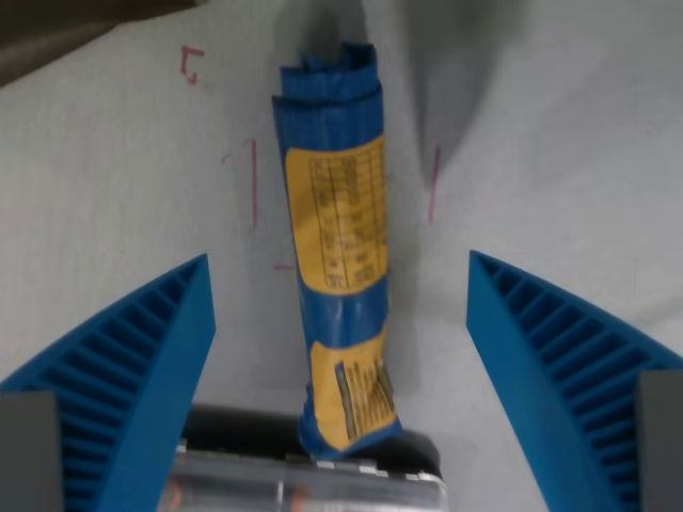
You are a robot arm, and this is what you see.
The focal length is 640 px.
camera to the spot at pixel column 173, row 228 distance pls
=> 24.1 centimeters
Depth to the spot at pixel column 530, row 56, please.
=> 21.6 centimeters
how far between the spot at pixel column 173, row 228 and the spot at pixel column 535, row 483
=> 19.9 centimeters
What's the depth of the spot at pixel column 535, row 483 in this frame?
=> 30.0 centimeters
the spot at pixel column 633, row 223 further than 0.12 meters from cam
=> yes
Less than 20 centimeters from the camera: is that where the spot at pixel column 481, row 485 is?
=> no
